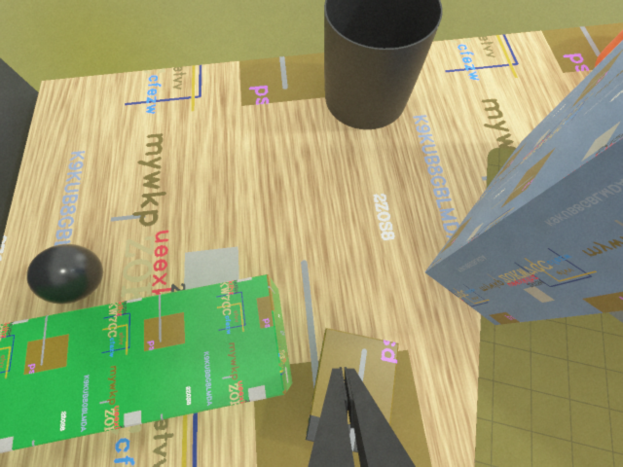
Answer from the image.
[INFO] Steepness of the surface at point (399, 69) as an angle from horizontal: 89 degrees
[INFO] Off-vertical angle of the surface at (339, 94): 2 degrees
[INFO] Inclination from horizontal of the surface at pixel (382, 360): 0 degrees
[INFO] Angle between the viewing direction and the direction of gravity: 20 degrees
